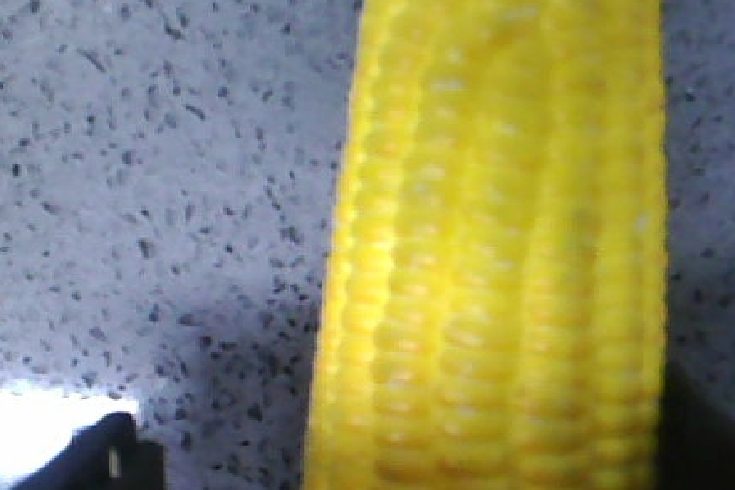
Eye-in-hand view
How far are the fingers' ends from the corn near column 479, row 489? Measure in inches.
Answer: 0.8 in
